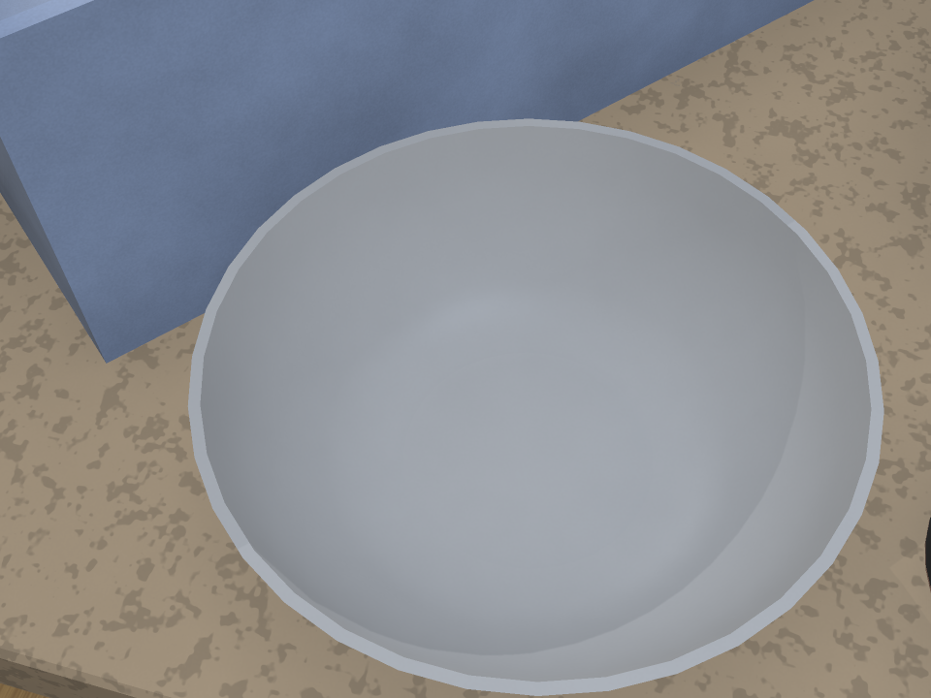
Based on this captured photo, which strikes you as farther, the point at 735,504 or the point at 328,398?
the point at 328,398

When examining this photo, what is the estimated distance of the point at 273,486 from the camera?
30.2 centimetres

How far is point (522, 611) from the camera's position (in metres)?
0.30

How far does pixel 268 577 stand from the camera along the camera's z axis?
26.1cm

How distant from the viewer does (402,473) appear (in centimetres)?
32.9

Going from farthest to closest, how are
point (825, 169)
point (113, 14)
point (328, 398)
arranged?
point (825, 169)
point (328, 398)
point (113, 14)

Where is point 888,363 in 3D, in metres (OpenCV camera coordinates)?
(0.127, 0.004, 0.353)

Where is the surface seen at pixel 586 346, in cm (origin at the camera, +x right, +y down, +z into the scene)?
(3.6, -0.1, 35.2)

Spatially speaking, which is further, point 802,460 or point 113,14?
point 802,460

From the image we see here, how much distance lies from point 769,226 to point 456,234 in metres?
0.09

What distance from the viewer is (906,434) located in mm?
338

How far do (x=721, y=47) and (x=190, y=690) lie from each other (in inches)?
11.50

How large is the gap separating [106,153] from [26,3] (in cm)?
18.9

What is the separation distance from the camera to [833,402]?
0.30 metres

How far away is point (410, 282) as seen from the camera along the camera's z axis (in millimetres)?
352

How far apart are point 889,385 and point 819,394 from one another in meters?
0.05

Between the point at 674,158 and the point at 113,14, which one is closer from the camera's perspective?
the point at 113,14

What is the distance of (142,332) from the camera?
1.173ft

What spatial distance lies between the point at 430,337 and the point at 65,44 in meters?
0.13

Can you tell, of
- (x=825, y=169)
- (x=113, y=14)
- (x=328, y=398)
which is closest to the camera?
(x=113, y=14)

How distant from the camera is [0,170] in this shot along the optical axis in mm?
341

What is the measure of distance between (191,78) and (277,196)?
57mm

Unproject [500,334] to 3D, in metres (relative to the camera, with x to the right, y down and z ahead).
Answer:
(0.011, -0.004, 0.355)
